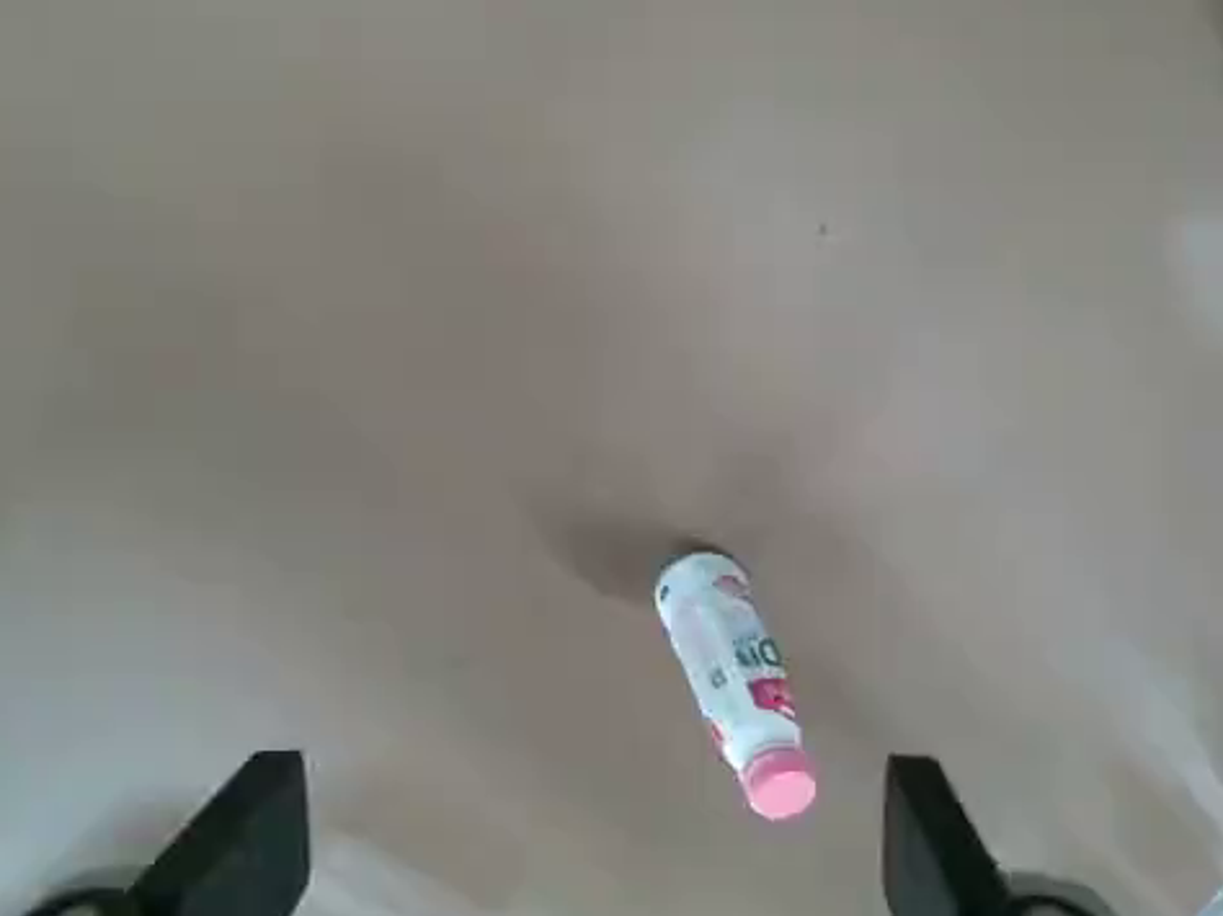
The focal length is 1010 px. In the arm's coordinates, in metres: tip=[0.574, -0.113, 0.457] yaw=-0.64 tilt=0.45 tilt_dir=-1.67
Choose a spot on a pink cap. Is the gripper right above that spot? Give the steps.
Pink cap: at (780, 780)
Where the gripper would land: (445, 139)
Gap right in the picture ≈ 0.140 m
Gap up in the picture ≈ -0.326 m
Picture right, in the arm's axes = (cos(yaw), sin(yaw)) = (cos(-0.64), sin(-0.64)) = (0.802, -0.597)
Picture up, in the arm's axes = (-sin(yaw), cos(yaw)) = (0.597, 0.802)
Move = gap right * picture right + gap up * picture up = 0.140 * (0.802, -0.597) + (-0.326) * (0.597, 0.802) = (-0.082, -0.345) m
New position = tip + move = (0.574, -0.113) + (-0.082, -0.345) = (0.492, -0.458) m
Distance to move = sqrt((-0.082)^2 + (-0.345)^2) = 0.355 m
Lined up (within 0.02 m)? 0.355 >= 0.02, so no
